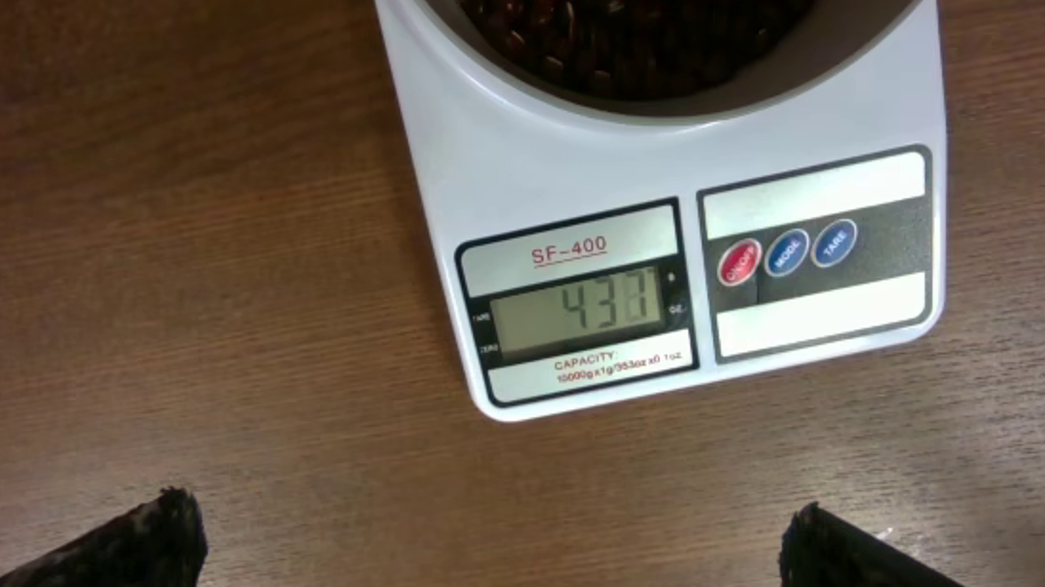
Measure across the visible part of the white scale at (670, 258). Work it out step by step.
Real span ≈ 15.5 cm
Opposite edges: (422, 197), (944, 197)
Span in pixels = 944 − 422 = 522 px
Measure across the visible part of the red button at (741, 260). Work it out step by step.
Real span ≈ 1.6 cm
Opposite edges: (720, 282), (758, 244)
Span in pixels = √((758 − 720)² + (282 − 244)²) = 54 px
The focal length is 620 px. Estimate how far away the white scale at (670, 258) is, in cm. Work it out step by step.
Depth = focal length × real span / span in pixels = 620 × 15.5 / 522 = 18.4 cm
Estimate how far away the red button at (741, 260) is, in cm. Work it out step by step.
Depth = focal length × real span / span in pixels = 620 × 1.6 / 54 = 18.4 cm
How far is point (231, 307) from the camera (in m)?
0.215
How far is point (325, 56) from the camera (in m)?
0.199
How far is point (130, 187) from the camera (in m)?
0.208
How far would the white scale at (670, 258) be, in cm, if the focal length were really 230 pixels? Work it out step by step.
Depth = focal length × real span / span in pixels = 230 × 15.5 / 522 = 6.8 cm
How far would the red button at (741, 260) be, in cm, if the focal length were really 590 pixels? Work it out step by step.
Depth = focal length × real span / span in pixels = 590 × 1.6 / 54 = 17.5 cm
